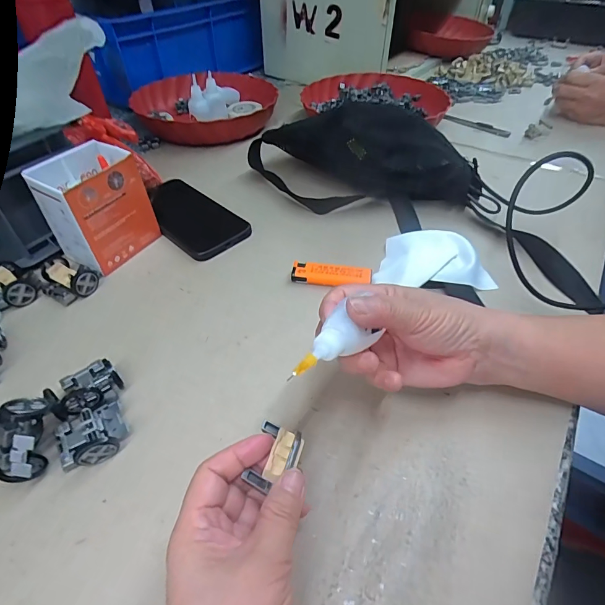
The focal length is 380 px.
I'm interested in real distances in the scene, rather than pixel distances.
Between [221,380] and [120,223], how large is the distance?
206 mm

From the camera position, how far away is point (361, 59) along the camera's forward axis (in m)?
0.803

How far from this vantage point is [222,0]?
2.520ft

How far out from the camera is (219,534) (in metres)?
0.187

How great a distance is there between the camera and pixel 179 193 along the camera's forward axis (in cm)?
50.8

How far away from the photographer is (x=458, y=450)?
26.9 centimetres

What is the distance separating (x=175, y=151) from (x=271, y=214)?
24.9 centimetres

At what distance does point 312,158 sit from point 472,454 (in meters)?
0.390

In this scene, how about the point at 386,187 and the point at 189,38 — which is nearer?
the point at 386,187

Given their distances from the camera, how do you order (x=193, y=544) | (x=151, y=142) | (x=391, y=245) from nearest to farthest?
(x=193, y=544) → (x=391, y=245) → (x=151, y=142)

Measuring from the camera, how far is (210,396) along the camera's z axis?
0.303 meters

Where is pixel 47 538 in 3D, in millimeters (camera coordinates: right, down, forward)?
(-155, 144, 232)

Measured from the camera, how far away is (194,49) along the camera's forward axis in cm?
82.1

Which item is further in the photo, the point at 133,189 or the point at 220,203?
the point at 220,203

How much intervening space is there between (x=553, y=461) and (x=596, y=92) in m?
0.671

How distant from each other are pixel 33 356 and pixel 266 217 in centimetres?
27.9

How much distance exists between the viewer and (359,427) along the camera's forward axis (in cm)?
27.9

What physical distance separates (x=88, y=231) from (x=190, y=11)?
25.11 inches

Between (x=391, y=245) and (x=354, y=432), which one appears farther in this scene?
(x=391, y=245)

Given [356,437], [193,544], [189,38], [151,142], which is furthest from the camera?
[189,38]

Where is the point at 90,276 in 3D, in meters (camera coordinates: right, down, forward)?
(-0.208, -0.026, 0.374)

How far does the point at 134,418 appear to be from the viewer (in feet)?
0.945

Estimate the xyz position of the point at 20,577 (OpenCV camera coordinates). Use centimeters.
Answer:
(-16.2, 15.8, 21.9)
